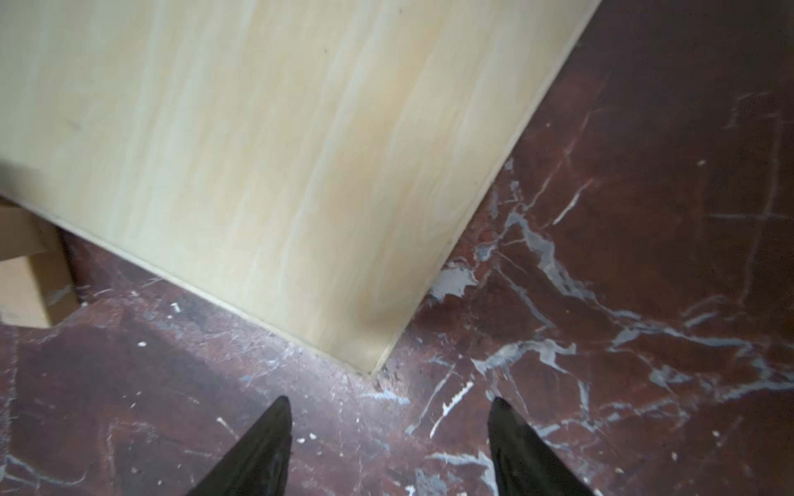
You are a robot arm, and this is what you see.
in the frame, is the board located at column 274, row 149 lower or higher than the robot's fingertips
higher
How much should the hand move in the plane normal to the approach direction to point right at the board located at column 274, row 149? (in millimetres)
left: 40 millimetres and up: 74 millimetres
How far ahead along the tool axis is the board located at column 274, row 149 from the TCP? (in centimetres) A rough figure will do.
approx. 4 centimetres
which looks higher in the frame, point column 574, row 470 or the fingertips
the fingertips
